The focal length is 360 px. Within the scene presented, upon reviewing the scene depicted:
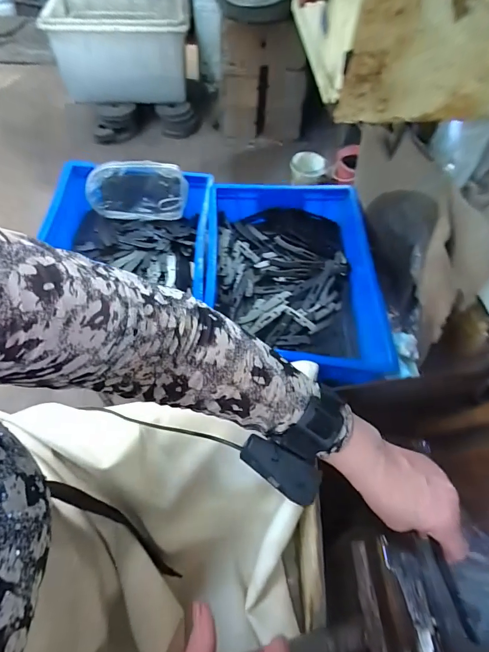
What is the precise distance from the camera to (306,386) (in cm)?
31.2

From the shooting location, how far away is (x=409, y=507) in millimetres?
317

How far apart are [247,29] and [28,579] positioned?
2358 millimetres

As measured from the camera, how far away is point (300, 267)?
2.385 feet

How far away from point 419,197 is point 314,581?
0.515m

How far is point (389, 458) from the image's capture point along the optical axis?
1.141 feet

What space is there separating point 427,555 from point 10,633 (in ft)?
1.538

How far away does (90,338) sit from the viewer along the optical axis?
212mm

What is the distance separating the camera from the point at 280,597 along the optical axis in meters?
0.396

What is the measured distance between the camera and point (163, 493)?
0.366 meters

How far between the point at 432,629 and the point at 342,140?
2083 mm

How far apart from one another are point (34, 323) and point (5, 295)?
0.063ft

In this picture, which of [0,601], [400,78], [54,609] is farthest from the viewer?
[400,78]

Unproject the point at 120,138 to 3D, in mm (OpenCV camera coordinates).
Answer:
(-710, -1073, 2060)

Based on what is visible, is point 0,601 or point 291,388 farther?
point 291,388

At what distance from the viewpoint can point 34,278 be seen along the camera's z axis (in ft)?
0.621

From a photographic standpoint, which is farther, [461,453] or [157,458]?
[461,453]

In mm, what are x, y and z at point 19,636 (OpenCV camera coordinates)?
(-116, 160, 185)

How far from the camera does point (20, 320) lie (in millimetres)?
181

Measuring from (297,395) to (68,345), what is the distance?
180mm

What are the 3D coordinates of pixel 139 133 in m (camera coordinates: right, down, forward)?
(-0.597, -1.100, 2.047)

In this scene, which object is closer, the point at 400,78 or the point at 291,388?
the point at 291,388

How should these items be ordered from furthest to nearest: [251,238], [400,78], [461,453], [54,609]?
[251,238], [461,453], [400,78], [54,609]
